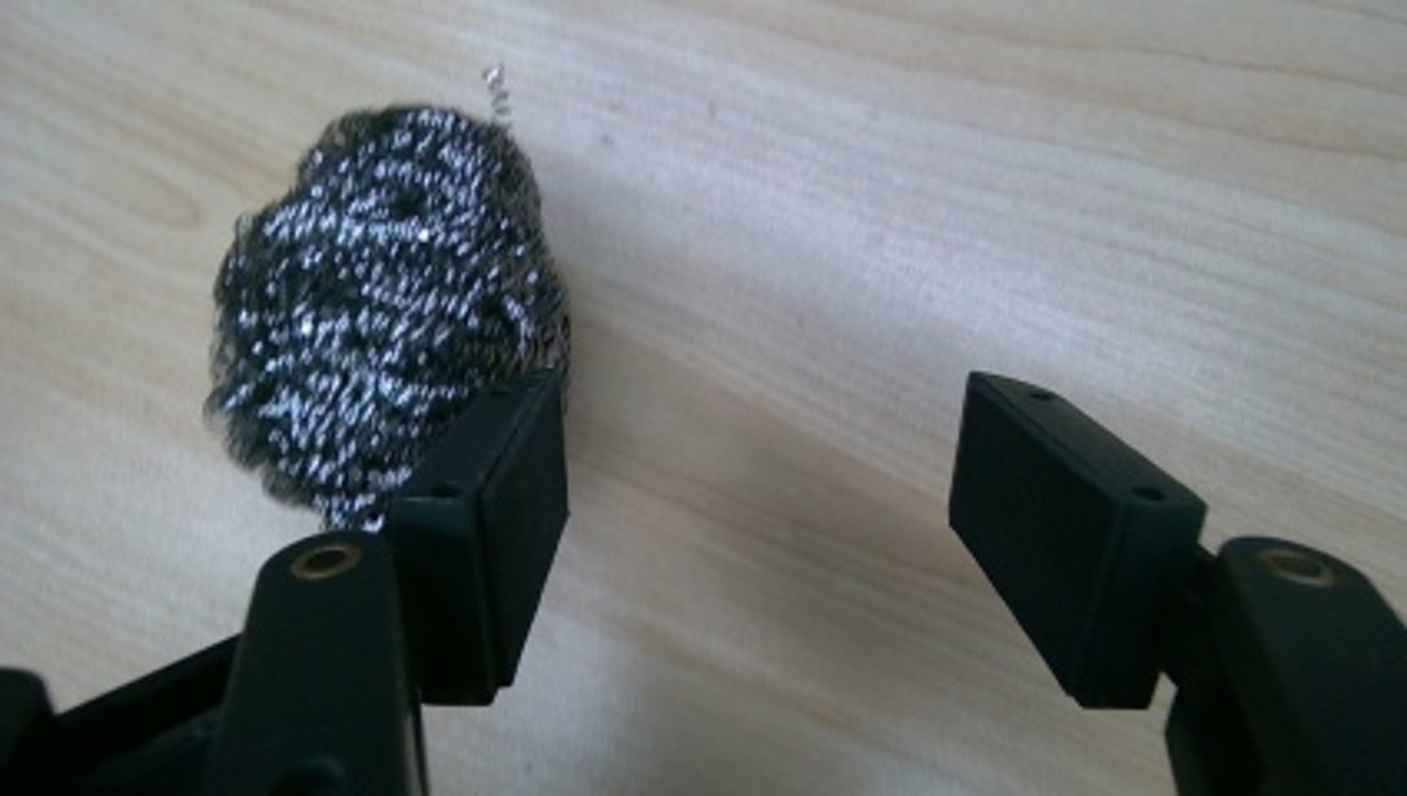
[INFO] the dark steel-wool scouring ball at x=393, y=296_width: 4 cm
